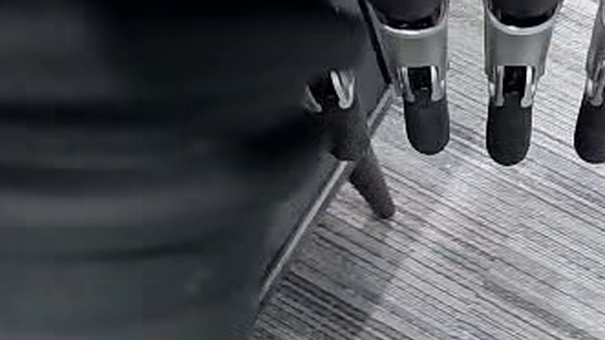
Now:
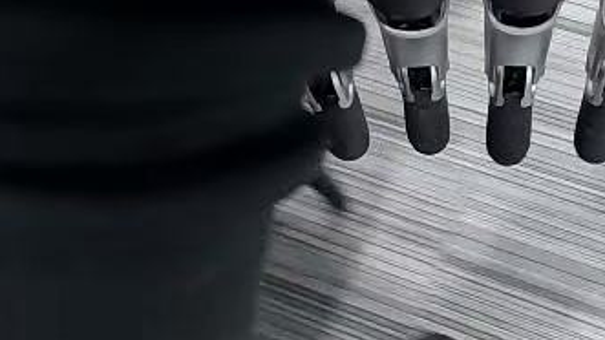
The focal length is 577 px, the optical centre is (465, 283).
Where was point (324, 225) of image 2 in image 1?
[367, 233]
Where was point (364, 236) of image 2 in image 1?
[406, 250]
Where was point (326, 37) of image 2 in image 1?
on the gripper
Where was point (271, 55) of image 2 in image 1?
on the gripper
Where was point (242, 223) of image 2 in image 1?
on the gripper
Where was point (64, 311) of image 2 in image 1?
on the gripper
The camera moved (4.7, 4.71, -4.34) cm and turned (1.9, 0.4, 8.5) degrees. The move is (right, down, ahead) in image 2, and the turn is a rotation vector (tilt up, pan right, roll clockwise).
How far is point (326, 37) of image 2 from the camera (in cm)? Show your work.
Match in image 1: it moves with the camera, so can't triangulate
Depth ~ 6.1 cm
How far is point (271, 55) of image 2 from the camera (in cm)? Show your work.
Match in image 1: it moves with the camera, so can't triangulate
Depth ~ 5.4 cm
